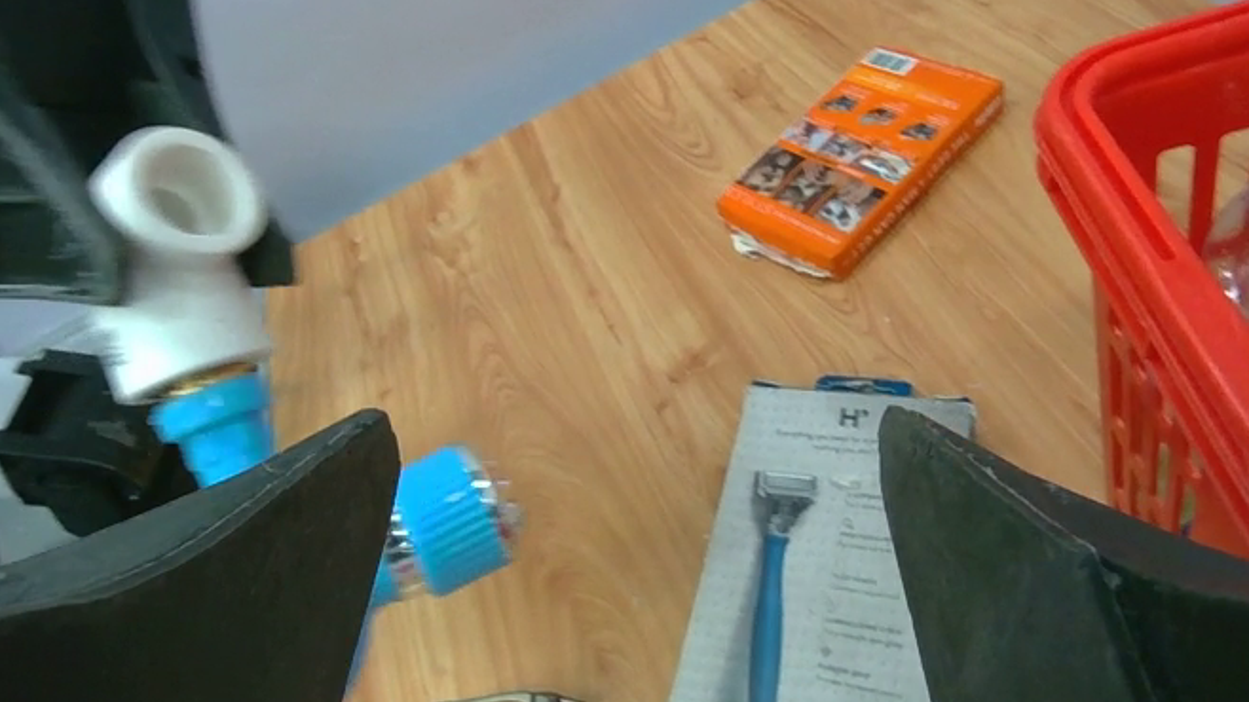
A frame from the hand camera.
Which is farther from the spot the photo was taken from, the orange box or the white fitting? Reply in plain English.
Between the orange box and the white fitting, the object deeper in the scene is the orange box.
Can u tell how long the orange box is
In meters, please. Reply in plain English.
Along its longest axis, the orange box measures 0.181 m.
